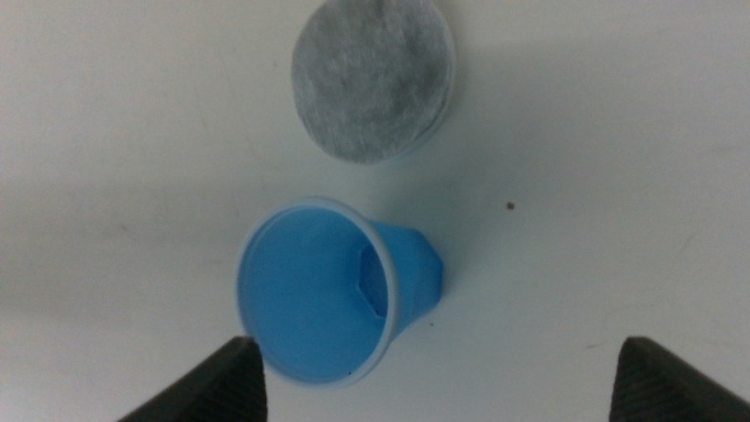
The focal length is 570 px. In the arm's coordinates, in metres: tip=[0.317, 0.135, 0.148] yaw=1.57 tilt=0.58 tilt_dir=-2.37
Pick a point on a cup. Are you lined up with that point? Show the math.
Cup: pixel (334, 292)
Spot straight below the gripper: (558, 323)
Offset right in the picture ~ -0.092 m
Offset up in the picture ~ 0.013 m
Picture right, in the arm's axes = (cos(yaw), sin(yaw)) = (cos(1.57), sin(1.57)) = (0.001, 1.000)
Picture up, in the arm's axes = (-sin(yaw), cos(yaw)) = (-1.000, 0.001)
Move = offset right * picture right + offset up * picture up = -0.092 * (0.001, 1.000) + 0.013 * (-1.000, 0.001) = (-0.013, -0.092) m
New position = tip + move = (0.317, 0.135) + (-0.013, -0.092) = (0.304, 0.043) m
Length of the move = sqrt((-0.013)**2 + (-0.092)**2) = 0.093 m
Lined up (within 0.02 m)? 0.093 >= 0.02, so no
